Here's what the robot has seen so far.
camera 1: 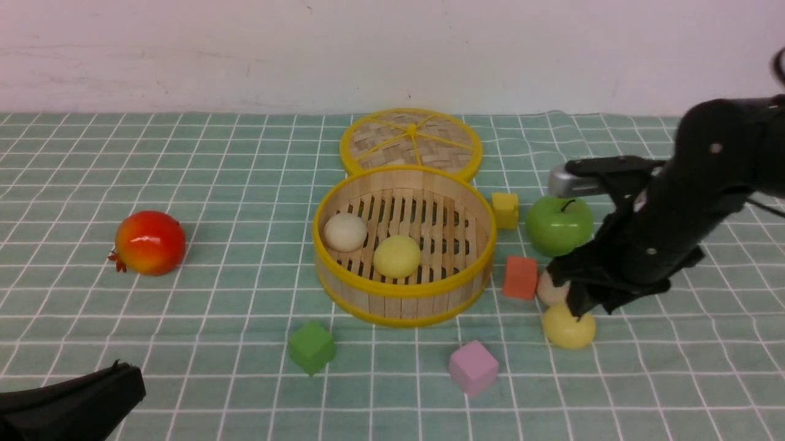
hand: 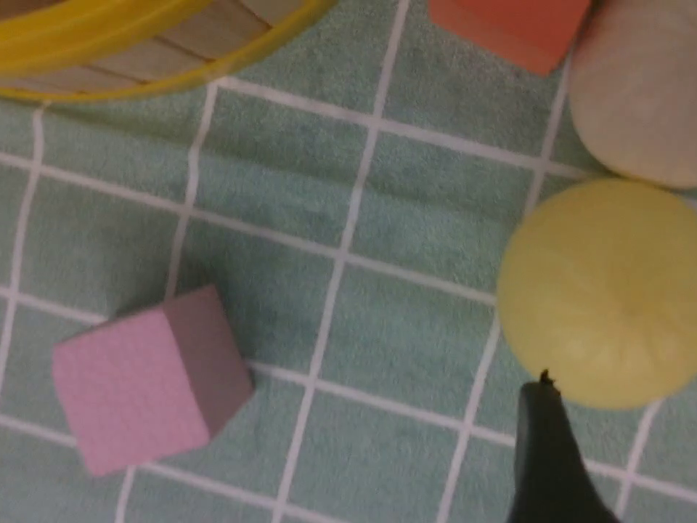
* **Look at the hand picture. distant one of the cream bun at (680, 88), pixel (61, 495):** pixel (61, 495)
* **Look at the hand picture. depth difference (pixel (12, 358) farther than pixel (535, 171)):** 0.046 m
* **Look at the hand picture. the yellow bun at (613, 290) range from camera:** 0.145 m
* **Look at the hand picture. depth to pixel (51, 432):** 0.229 m
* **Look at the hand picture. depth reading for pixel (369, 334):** 0.193 m
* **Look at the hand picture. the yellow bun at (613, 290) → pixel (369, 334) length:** 0.074 m
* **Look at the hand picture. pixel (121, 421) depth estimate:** 0.186 m
